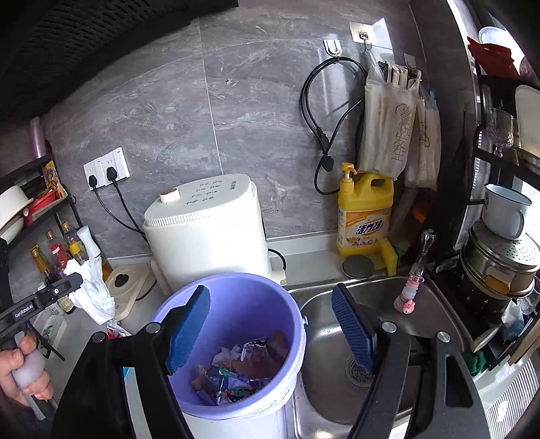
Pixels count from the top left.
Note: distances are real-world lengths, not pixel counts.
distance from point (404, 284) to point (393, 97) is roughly 44.1 centimeters
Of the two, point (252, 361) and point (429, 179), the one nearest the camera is point (252, 361).
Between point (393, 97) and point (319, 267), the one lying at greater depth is point (319, 267).
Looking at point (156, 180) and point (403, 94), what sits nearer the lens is point (403, 94).
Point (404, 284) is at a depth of 42.9 centimeters.
